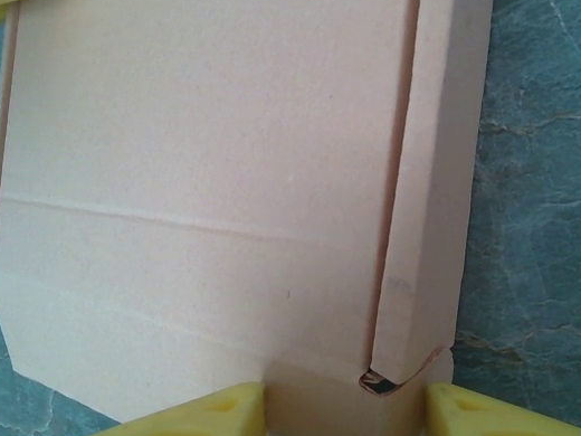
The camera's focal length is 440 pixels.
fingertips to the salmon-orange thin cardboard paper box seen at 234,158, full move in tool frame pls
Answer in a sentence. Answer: In the end effector's own frame, reaching the salmon-orange thin cardboard paper box seen at 234,158 takes a move of 2.5 centimeters left, 4.6 centimeters up and 2.7 centimeters forward.
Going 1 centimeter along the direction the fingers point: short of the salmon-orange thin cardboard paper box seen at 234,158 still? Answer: Yes
